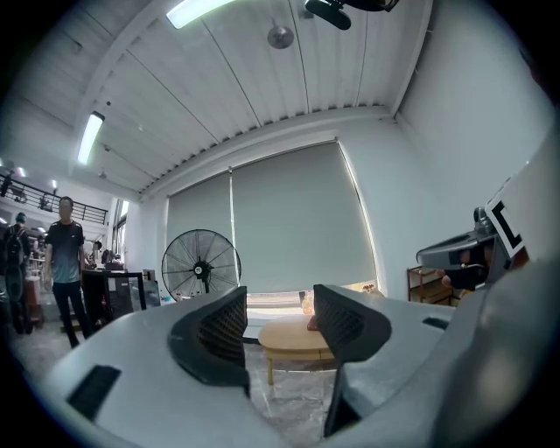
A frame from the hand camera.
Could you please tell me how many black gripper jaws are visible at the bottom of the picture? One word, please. Two
How far into the scene is the point at x=383, y=123, counting from the camera? (Unit: feet) The camera is 4.5 ft from the point at x=383, y=123.
Please tell me whether the table near x=293, y=337 or the point at x=234, y=115 is farther from the camera. Probably the point at x=234, y=115.
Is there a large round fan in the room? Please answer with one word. Yes
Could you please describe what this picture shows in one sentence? A wide-angle view past a gripper's dark jaws shows a bright indoor space with a small wooden table, a big fan in front of grey window blinds, and a person standing on the left.
